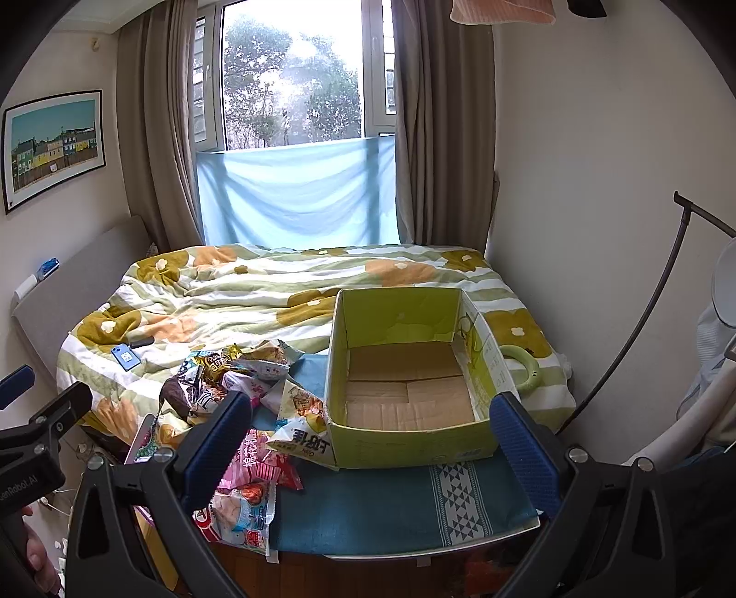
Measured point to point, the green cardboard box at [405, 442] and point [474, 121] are 163 centimeters apart.
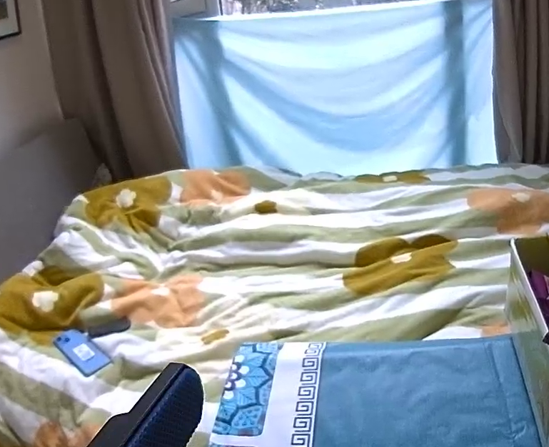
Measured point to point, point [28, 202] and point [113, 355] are 68 centimeters apart.
